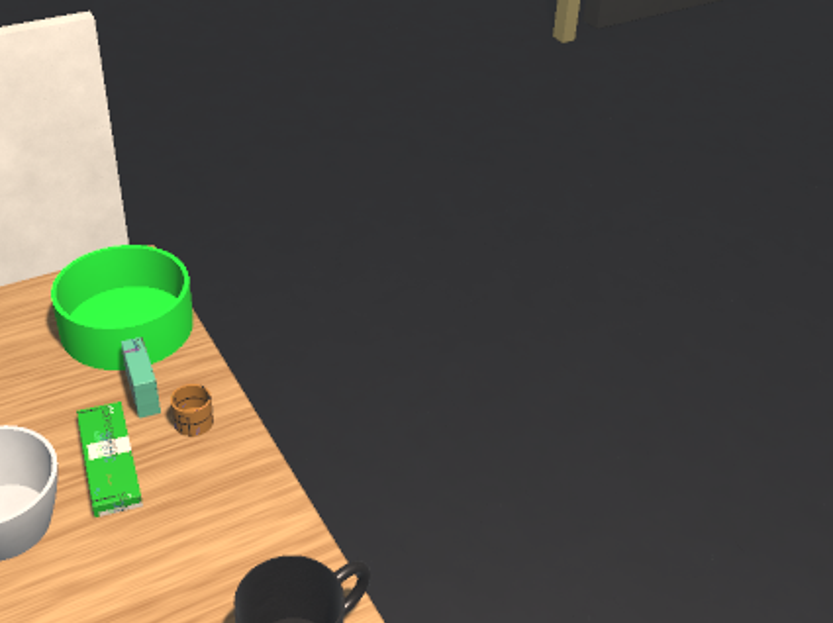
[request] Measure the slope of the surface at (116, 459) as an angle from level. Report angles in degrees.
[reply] roughly 0 degrees
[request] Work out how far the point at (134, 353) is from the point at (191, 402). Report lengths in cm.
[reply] roughly 7.3 cm
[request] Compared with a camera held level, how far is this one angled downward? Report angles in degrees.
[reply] roughly 40 degrees
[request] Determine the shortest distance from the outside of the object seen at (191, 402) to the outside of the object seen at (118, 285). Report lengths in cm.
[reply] roughly 7.7 cm
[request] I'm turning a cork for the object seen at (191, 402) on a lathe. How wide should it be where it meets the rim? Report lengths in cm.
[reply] roughly 3.4 cm
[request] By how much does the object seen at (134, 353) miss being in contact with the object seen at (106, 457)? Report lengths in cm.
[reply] roughly 1.3 cm
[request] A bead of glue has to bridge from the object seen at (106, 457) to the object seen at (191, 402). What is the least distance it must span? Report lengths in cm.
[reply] roughly 4.3 cm
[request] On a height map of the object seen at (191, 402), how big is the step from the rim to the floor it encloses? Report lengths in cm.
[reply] roughly 2.9 cm
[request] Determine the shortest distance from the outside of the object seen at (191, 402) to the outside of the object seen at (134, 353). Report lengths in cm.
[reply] roughly 1.5 cm
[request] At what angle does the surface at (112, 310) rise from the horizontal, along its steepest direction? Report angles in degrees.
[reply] roughly 0 degrees
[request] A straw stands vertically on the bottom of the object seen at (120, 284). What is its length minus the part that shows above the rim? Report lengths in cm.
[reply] roughly 5.4 cm
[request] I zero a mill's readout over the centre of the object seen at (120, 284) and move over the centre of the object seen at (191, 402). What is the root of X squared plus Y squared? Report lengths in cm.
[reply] roughly 16.6 cm
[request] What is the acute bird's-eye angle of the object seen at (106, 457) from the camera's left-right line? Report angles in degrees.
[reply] roughly 70 degrees
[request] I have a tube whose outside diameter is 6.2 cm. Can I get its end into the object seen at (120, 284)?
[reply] yes
